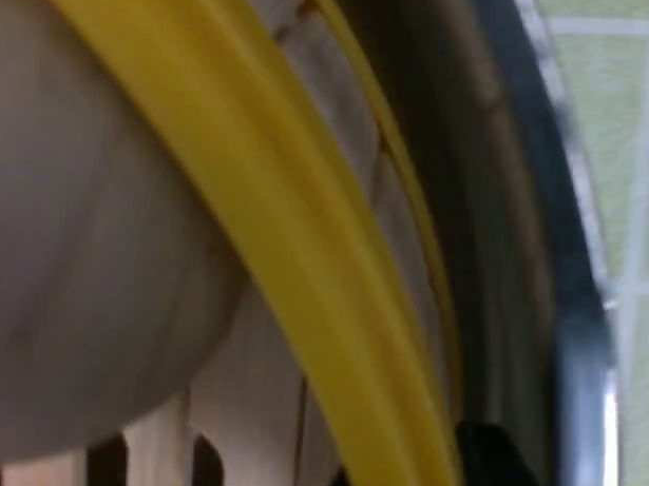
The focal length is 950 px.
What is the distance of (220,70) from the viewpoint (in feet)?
0.205

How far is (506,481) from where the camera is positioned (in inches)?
3.82

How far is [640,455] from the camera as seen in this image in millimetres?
193

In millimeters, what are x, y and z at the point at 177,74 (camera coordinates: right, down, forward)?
(-9, -11, 62)

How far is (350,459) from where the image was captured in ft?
0.239

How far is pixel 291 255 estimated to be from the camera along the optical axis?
0.220ft

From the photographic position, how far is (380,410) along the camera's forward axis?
7.1 cm

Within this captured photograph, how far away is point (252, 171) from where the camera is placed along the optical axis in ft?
0.213

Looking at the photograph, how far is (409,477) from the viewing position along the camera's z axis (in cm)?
7.3

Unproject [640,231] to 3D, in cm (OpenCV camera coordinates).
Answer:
(6.1, -0.2, 17.9)

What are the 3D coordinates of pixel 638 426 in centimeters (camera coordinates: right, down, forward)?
(6.5, 3.8, 19.1)

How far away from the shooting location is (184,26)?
0.061 meters
